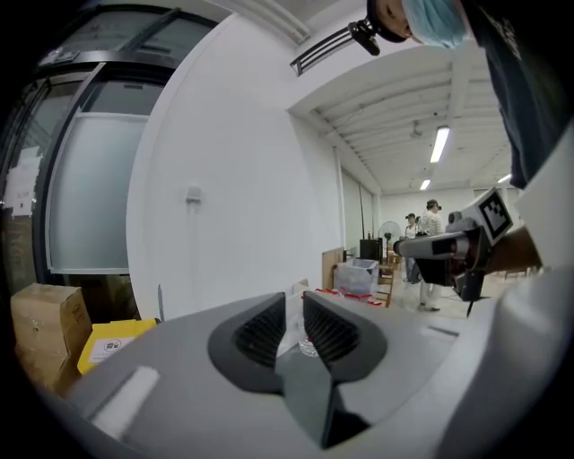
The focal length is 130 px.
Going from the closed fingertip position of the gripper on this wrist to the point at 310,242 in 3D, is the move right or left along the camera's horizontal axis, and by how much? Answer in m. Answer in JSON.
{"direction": "right", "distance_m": 0.222}

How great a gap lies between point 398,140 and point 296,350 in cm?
335.2

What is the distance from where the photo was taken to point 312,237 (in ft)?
4.790

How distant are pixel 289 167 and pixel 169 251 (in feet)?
3.781

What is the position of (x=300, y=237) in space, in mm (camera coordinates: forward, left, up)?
(1312, -104, -96)

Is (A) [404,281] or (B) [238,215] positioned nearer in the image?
(B) [238,215]

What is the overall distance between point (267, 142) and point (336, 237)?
1.495 metres

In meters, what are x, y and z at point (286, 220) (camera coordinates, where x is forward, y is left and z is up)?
(1.192, 0.025, 0.064)

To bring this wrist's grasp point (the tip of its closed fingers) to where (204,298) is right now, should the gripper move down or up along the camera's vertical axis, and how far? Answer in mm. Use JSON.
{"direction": "down", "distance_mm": 380}

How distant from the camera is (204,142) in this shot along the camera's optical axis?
69.5 centimetres

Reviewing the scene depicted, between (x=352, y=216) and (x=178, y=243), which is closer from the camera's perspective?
(x=178, y=243)

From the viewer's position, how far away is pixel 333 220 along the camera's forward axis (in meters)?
1.836

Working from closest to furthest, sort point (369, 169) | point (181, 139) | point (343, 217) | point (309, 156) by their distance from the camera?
1. point (181, 139)
2. point (309, 156)
3. point (343, 217)
4. point (369, 169)

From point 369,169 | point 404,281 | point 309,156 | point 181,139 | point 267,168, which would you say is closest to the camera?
point 181,139

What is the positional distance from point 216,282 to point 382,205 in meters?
5.979

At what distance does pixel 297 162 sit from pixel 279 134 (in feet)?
1.080

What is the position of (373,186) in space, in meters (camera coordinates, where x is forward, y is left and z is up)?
(4.027, -2.826, 1.390)

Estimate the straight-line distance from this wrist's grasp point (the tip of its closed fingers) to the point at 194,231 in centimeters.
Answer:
78.9

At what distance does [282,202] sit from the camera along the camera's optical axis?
1.160 metres

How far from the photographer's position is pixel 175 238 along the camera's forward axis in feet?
1.976

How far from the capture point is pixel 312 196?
149.0 centimetres

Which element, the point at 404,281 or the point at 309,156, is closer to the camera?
the point at 309,156

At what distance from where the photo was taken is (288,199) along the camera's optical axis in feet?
3.986

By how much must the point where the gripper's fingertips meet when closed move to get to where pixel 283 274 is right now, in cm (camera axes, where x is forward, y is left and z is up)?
(103.8, 5.6, -36.4)

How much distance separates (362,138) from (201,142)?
2.473 m

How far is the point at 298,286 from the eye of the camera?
1.143m

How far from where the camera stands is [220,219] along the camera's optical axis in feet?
2.584
